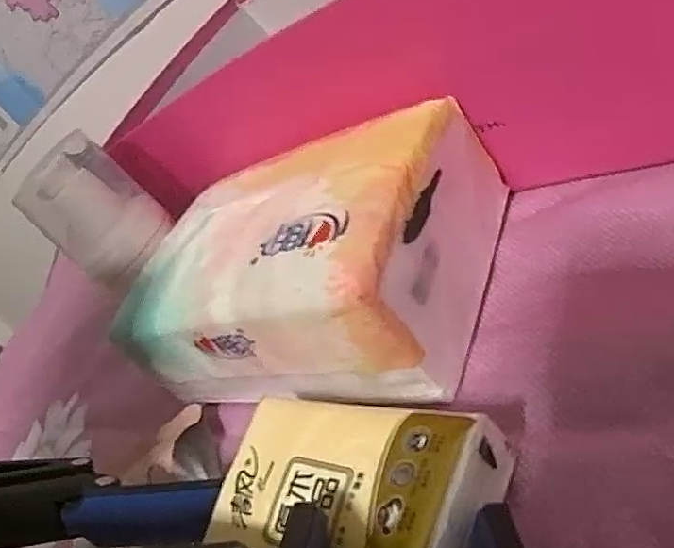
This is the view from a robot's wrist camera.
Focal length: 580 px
1. Which of point [269, 365] and point [657, 504] is the camera farther from?
point [269, 365]
2. depth check: point [178, 299] vs point [412, 169], which is farther
point [178, 299]
3. Does point [432, 544] appear closer to the camera than point [520, 91] in this picture?
yes
